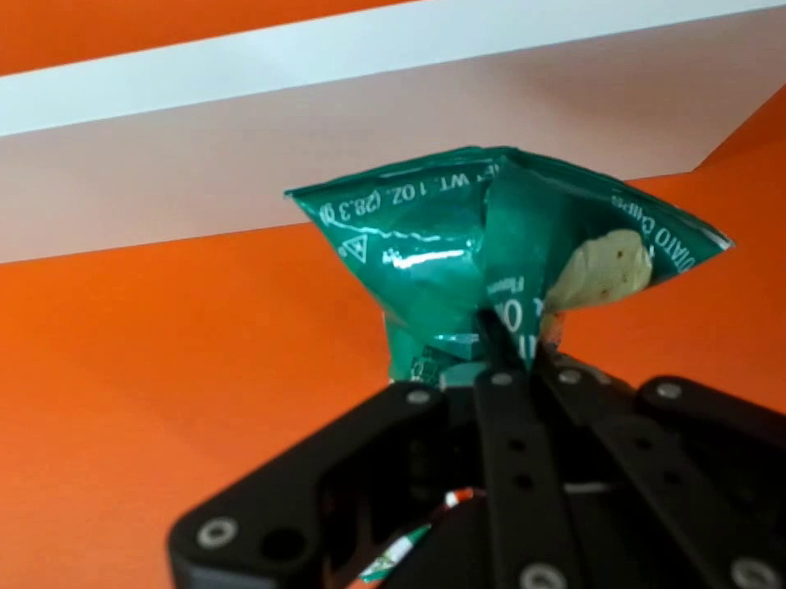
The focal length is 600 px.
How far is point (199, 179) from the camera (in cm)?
32.0
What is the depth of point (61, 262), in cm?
44.8
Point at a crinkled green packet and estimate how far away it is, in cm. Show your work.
Position in the image: (470, 228)
Endpoints: (492, 148), (537, 339)
Apparent size = √((537 - 492)² + (339 - 148)²) = 196 px
Actual size ≈ 5.0 cm
Distance from the camera = focal length · actual size / apparent size = 600 · 5.0 / 196 = 15.3 cm
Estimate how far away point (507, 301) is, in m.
0.140
